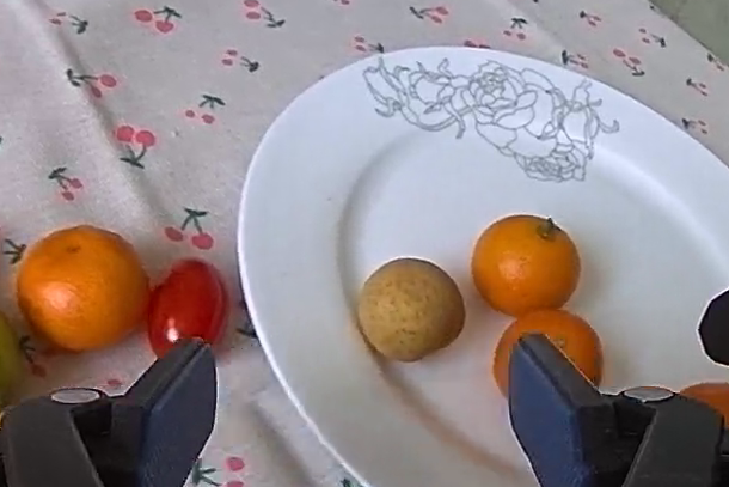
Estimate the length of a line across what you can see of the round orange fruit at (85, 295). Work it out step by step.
Physical size ≈ 3.1 cm
Edge pixels: (53, 232), (110, 344)
Apparent size = √((110 - 53)² + (344 - 232)²) = 126 px
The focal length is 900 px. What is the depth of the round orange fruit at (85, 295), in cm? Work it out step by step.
Distance = focal length · physical size / apparent size = 900 · 3.1 / 126 = 22.1 cm
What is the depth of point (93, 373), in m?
0.213
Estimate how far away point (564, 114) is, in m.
0.332
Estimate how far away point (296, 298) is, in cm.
23.4
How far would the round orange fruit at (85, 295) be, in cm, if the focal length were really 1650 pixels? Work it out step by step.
Distance = focal length · physical size / apparent size = 1650 · 3.1 / 126 = 40.6 cm
